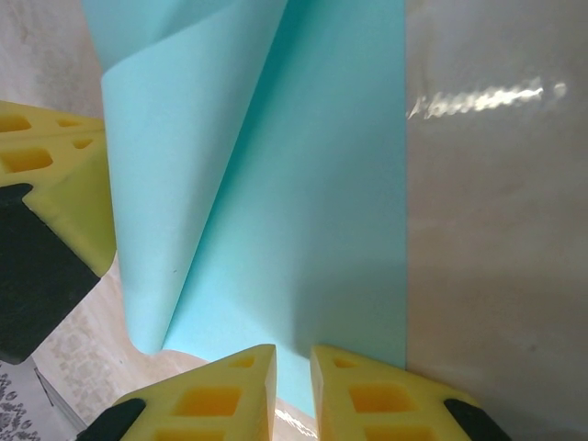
### How far from the camera would you say the spot at (32, 339) is?
7.6 cm

### What depth would a depth sensor at the camera report for the spot at (110, 130)?
7.6 cm

### Is the spot at (36, 371) less than 30 cm from the camera?
no

### Please identify which of the spot at (106, 300) and the spot at (5, 175) is nearest the camera.
the spot at (5, 175)

### Check whether the distance from the camera to the spot at (343, 274) is below 4 cm.
no

### What is the distance between the camera and the spot at (77, 351)?
29.9 cm

